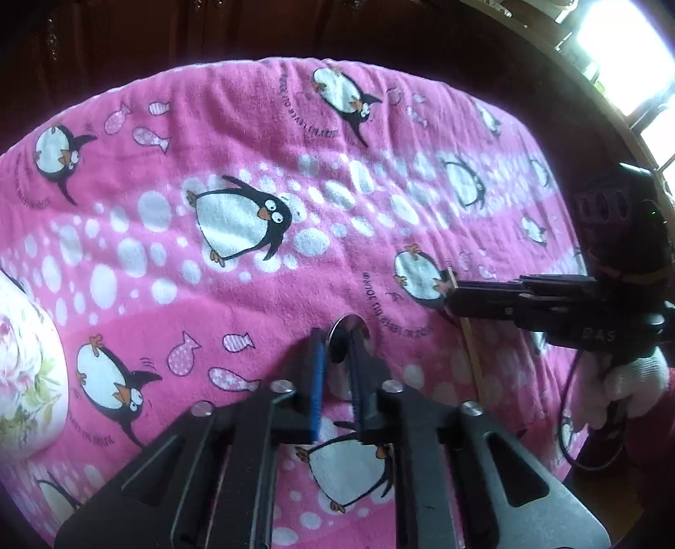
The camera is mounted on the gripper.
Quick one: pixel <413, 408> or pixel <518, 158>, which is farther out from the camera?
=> Pixel <518, 158>
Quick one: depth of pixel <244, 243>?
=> 131 mm
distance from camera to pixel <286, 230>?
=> 140 mm
